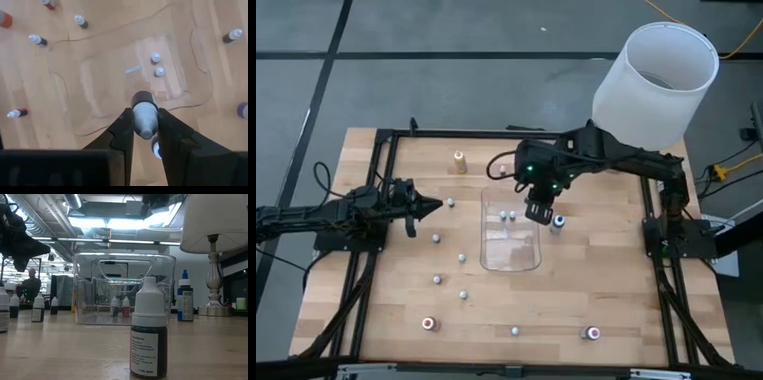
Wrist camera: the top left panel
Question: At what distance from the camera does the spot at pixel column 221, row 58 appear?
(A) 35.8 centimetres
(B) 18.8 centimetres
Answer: (A)

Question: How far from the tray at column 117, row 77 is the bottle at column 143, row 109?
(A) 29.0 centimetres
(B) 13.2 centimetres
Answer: (A)

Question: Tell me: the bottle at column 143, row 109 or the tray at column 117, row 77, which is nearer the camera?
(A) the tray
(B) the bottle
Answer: (B)

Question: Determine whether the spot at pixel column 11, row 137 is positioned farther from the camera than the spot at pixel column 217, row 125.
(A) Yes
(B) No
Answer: (A)

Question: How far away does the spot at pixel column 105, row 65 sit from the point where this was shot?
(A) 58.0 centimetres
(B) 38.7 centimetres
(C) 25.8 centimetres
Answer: (B)

